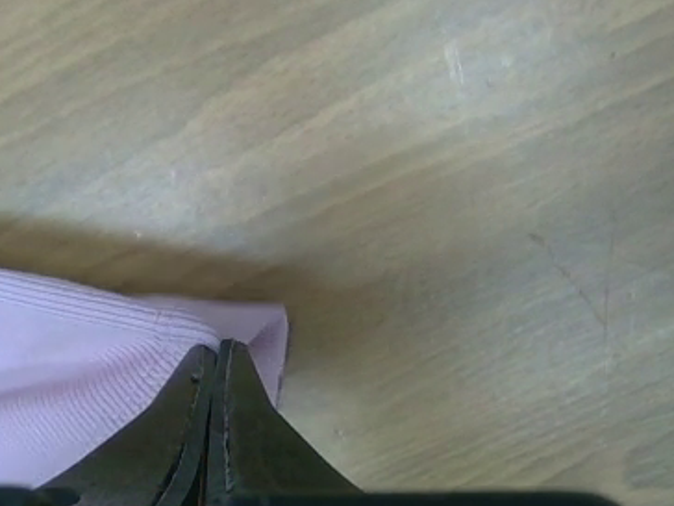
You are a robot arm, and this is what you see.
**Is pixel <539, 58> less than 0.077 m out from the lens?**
No

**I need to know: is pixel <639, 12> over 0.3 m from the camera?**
No

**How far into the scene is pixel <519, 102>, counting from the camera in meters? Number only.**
0.186

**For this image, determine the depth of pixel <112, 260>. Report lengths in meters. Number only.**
0.198

